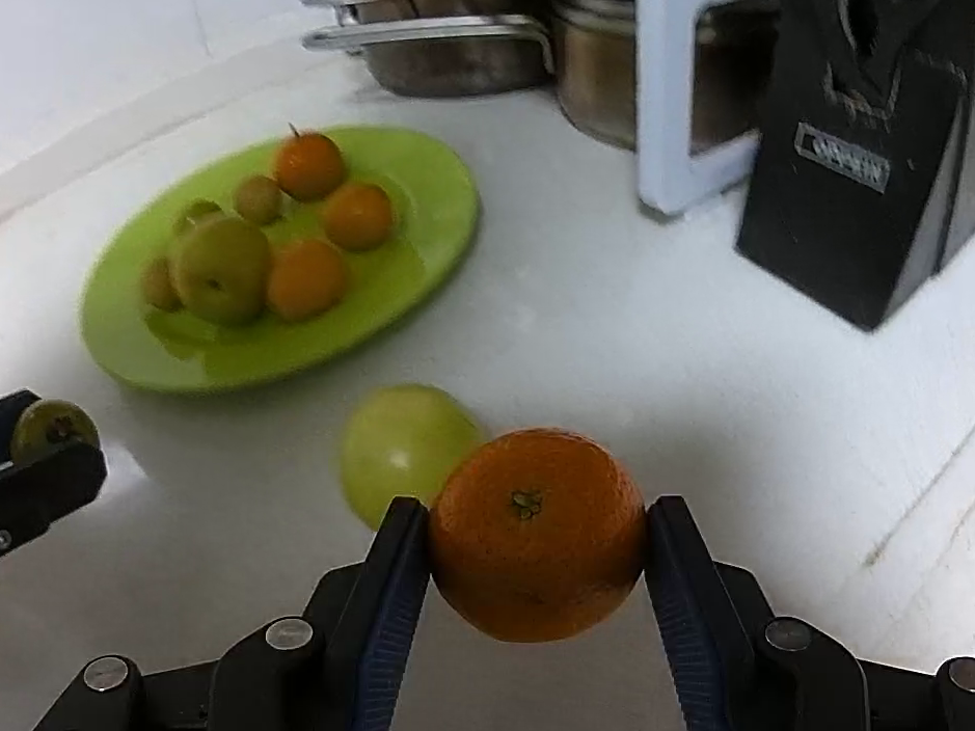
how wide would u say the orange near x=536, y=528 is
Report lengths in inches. My estimate is 1.5 in.
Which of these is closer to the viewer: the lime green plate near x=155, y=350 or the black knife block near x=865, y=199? The black knife block, it seems.
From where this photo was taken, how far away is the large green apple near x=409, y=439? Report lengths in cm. That's 18.0 cm.
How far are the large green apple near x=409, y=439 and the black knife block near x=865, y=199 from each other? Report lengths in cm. Looks like 19.0 cm.
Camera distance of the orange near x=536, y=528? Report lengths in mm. Looks like 104 mm.
